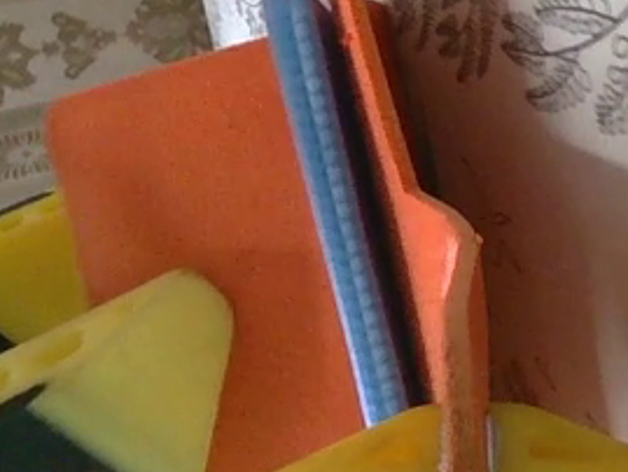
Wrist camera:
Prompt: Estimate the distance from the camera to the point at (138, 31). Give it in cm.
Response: 68.6 cm.

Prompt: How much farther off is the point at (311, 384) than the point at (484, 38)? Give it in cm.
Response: 5.5 cm.

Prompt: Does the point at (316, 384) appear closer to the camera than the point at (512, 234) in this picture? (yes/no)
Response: No.

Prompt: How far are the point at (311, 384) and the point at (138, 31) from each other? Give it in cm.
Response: 55.8 cm.

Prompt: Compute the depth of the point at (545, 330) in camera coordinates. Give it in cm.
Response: 12.5 cm.

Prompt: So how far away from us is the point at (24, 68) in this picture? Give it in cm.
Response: 68.1 cm.

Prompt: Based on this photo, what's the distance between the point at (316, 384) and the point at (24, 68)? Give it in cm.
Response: 56.8 cm.

